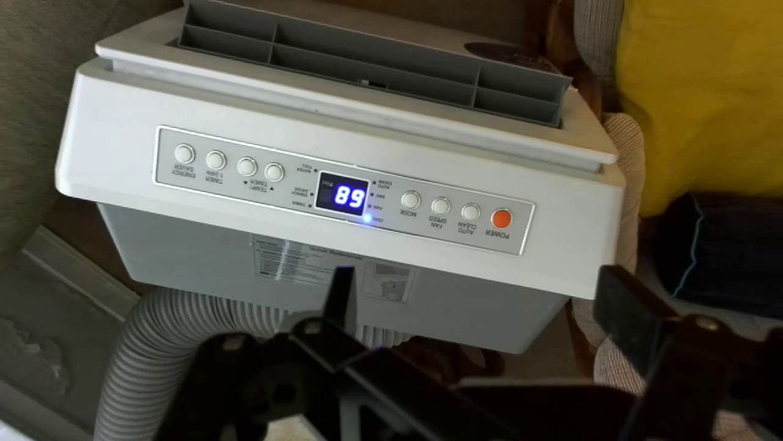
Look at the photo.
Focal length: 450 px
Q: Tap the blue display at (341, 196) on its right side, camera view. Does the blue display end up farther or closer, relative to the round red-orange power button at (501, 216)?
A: farther
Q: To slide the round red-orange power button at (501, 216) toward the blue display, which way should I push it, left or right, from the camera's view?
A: left
